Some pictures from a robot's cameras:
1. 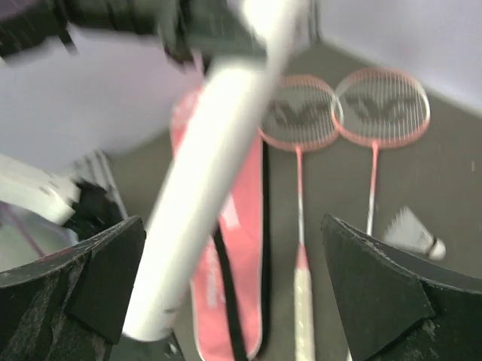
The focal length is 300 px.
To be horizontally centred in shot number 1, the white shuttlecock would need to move left.
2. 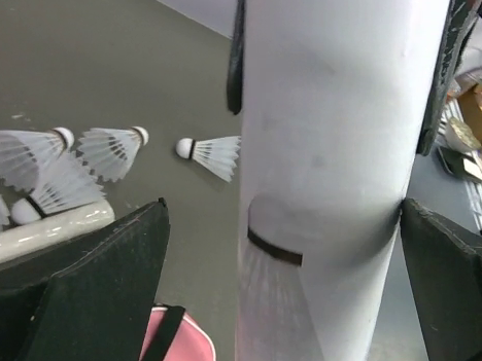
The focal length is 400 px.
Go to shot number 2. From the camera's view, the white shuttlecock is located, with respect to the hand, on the left.
